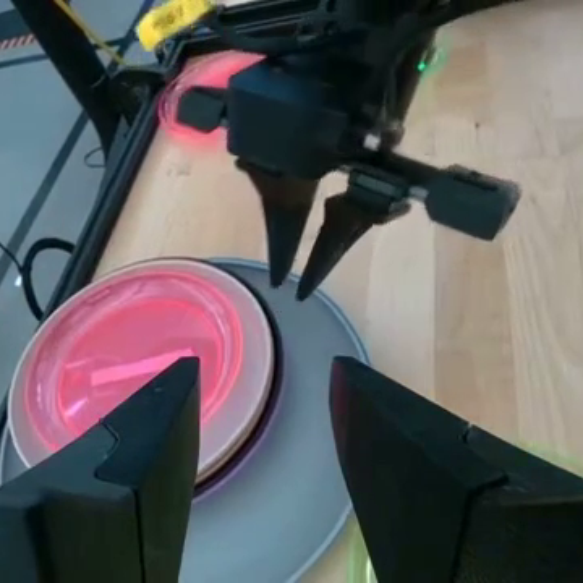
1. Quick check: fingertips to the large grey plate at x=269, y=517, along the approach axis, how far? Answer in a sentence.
The large grey plate at x=269, y=517 lies ahead of the gripper tips, along the gripper axis, by 151 mm.
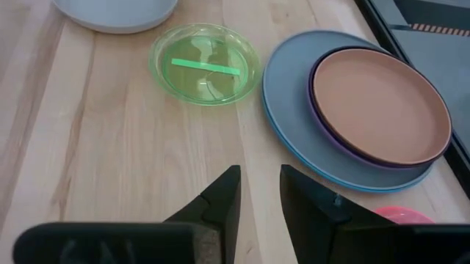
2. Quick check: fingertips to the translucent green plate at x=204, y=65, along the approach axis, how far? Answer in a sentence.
The translucent green plate at x=204, y=65 lies ahead of the gripper tips, along the gripper axis, by 264 mm.
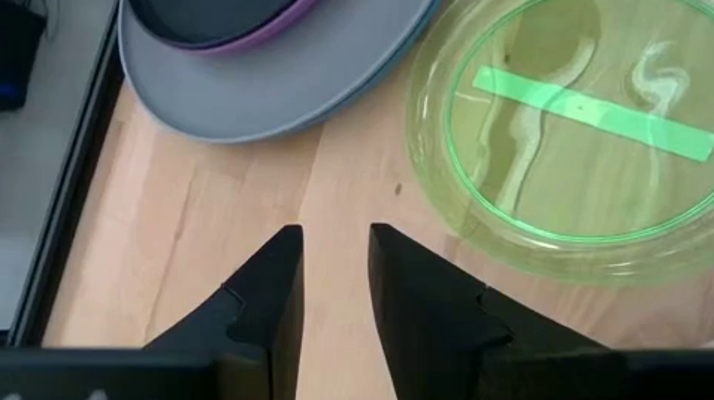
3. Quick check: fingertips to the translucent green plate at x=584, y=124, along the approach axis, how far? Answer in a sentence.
The translucent green plate at x=584, y=124 lies ahead of the gripper tips, along the gripper axis, by 110 mm.
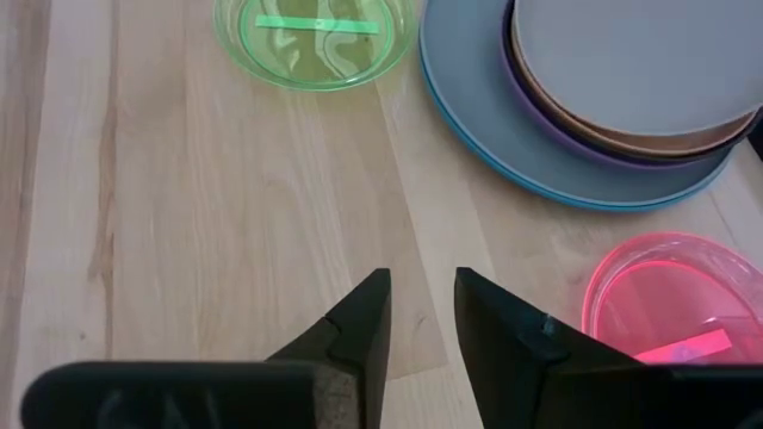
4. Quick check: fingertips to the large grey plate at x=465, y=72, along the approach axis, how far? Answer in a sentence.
The large grey plate at x=465, y=72 lies ahead of the gripper tips, along the gripper axis, by 225 mm.
